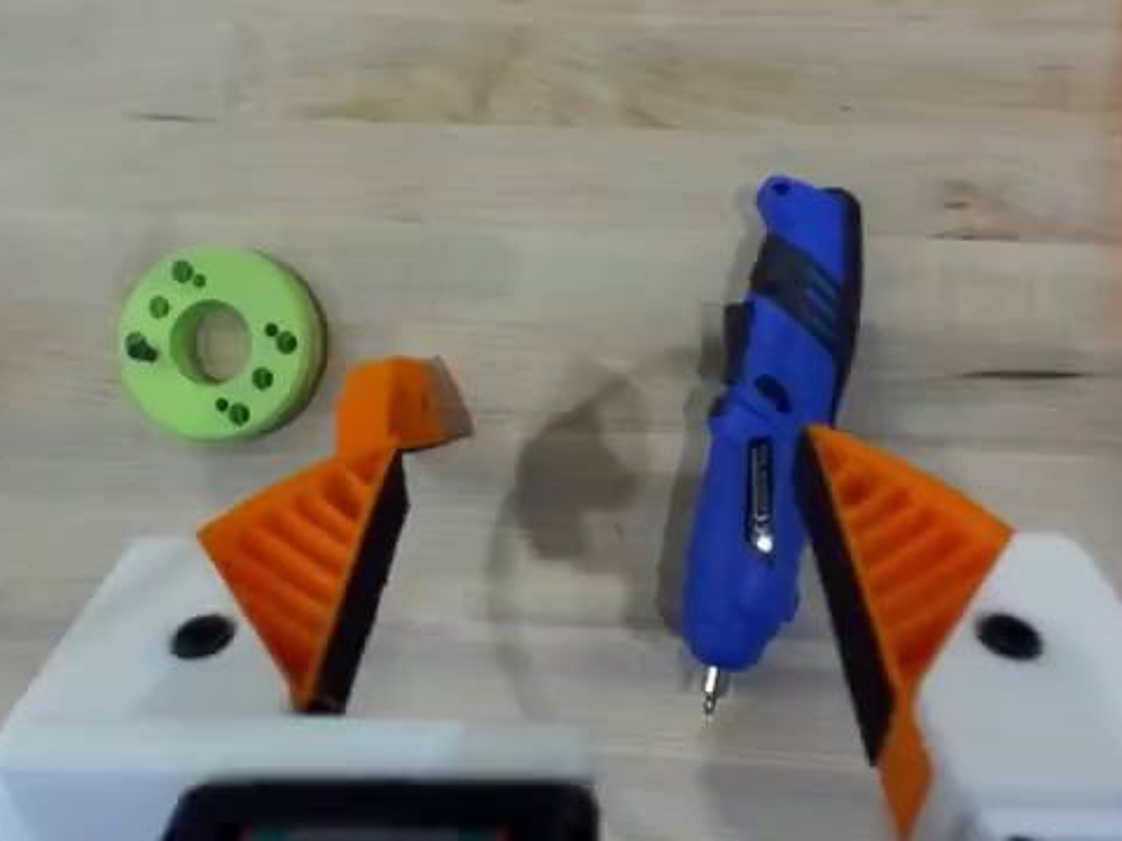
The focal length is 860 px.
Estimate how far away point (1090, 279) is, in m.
0.369
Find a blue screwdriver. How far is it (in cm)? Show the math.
Location: (791, 325)
Edges: (712, 714), (817, 190)
Apparent span = sqrt((817 - 712)**2 + (714 - 190)**2) = 534 px
Actual span ~ 22.1 cm
Distance from the camera = focal length * actual span / apparent span = 860 * 22.1 / 534 = 35.6 cm
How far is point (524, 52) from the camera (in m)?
0.389
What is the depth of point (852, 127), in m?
0.377
